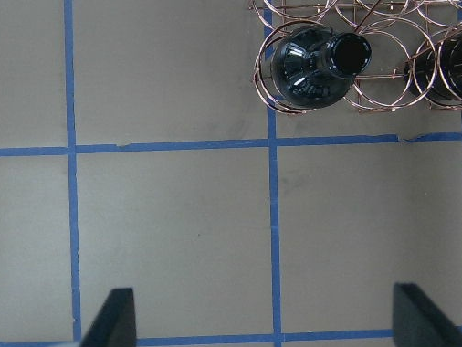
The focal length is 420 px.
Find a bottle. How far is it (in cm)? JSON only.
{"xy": [321, 79], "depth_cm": 33.0}
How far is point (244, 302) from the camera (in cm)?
52.2
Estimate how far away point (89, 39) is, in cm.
51.9
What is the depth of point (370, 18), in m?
0.522
